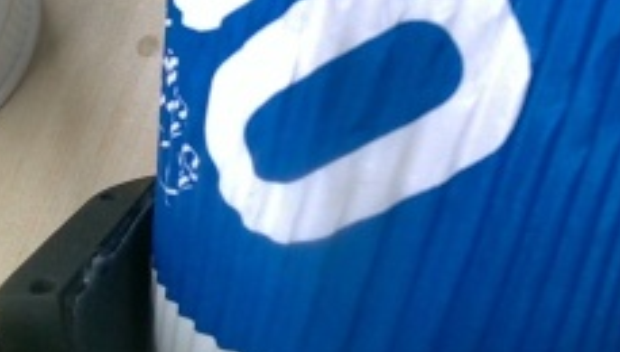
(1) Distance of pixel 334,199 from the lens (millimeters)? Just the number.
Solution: 49
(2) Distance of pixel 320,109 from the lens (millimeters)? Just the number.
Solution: 47
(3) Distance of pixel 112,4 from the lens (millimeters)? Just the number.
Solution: 168
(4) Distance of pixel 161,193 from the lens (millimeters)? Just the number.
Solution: 66
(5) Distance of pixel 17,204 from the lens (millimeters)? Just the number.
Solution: 155
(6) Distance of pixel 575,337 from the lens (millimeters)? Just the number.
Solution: 55
